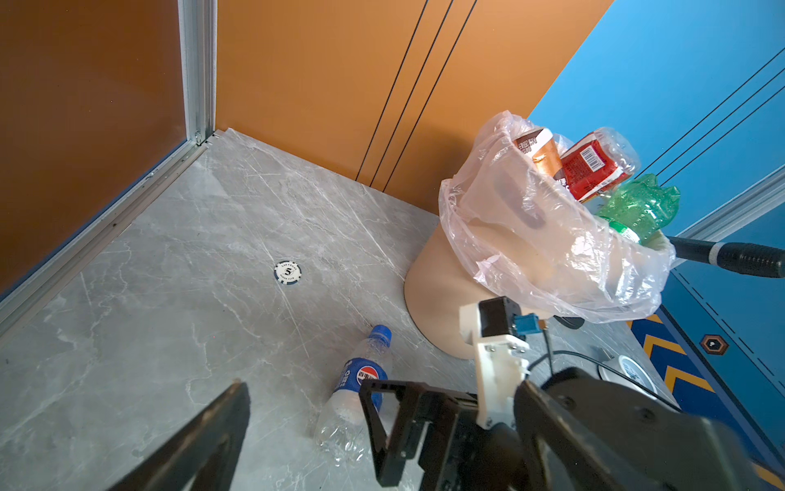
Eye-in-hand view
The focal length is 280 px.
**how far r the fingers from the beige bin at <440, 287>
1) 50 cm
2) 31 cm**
2

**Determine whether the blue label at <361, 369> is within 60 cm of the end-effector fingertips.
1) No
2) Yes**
2

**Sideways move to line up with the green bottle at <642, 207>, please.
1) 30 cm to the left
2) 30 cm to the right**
2

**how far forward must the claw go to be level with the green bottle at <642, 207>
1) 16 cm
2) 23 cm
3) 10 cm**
2

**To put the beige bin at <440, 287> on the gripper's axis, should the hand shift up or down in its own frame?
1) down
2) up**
1

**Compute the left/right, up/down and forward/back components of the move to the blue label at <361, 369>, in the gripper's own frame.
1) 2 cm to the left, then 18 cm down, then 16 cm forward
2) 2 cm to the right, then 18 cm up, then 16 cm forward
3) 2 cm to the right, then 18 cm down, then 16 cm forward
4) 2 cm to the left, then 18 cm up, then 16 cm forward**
1

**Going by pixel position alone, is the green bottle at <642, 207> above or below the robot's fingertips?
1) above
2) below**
1

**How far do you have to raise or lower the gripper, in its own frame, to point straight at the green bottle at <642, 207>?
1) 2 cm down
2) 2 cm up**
1

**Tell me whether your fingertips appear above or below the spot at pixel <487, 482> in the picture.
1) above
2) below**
1

